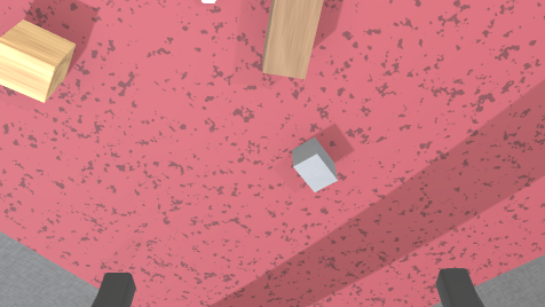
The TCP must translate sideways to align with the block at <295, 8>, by 0.9 centimeters to the right.
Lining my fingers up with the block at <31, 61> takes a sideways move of 15.6 centimeters to the left.
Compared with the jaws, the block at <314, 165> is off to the right.
